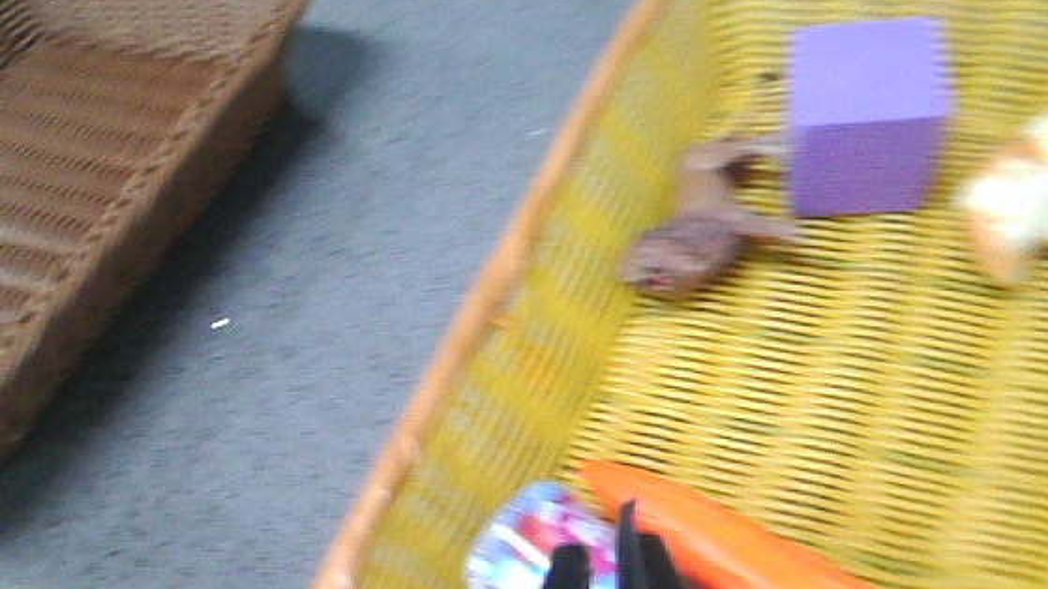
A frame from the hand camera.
[request] Cropping in from just one edge, from which edge, top or bottom, would the small packet at (544, 520) survive longer than the purple block at (872, 100)?
[reply] top
[request] Between the claim that the small packet at (544, 520) is further left than the purple block at (872, 100) and the claim that the purple block at (872, 100) is further left than the small packet at (544, 520), which is mistaken, the second claim or the first claim?
[reply] the second claim
[request] If the small packet at (544, 520) and the purple block at (872, 100) are sorted by x with reverse=False, which ends up last, the purple block at (872, 100) or the small packet at (544, 520)?
[reply] the purple block
